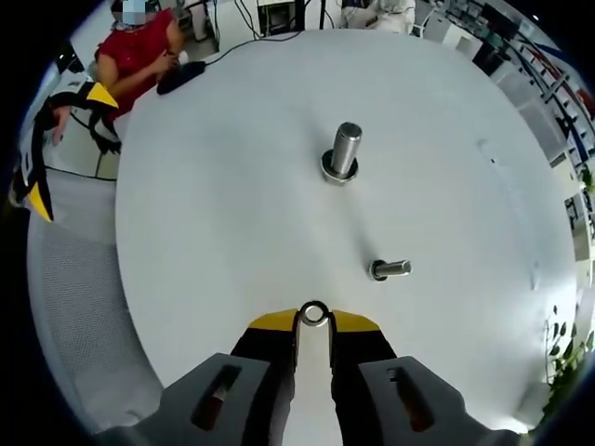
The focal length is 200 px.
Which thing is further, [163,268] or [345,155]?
[163,268]

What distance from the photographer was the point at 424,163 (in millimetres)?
201

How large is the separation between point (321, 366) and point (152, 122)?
0.428m

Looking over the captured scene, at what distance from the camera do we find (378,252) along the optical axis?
0.176 metres

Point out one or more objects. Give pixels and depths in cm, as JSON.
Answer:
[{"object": "large bolt", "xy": [343, 151], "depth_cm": 14.7}, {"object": "small bolt", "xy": [389, 269], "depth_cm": 13.7}, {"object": "white table", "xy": [223, 204], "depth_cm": 18.9}]

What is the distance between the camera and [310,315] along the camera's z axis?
0.419 feet

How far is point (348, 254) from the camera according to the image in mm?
176

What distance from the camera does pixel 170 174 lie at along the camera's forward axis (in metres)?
0.200

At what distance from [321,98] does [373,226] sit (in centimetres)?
18.3

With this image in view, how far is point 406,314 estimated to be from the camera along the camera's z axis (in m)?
0.161

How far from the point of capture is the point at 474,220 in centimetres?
18.4

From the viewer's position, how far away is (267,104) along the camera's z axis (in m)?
0.224

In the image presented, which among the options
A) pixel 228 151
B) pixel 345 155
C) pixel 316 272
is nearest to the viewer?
pixel 345 155

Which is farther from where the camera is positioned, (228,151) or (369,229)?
(228,151)

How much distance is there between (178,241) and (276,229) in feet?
0.361

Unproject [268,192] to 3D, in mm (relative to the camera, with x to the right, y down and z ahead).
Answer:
(-36, -34, 191)

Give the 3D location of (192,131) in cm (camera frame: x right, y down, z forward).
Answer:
(-15.4, -13.1, 21.7)

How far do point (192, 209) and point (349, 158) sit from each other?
16.5 cm
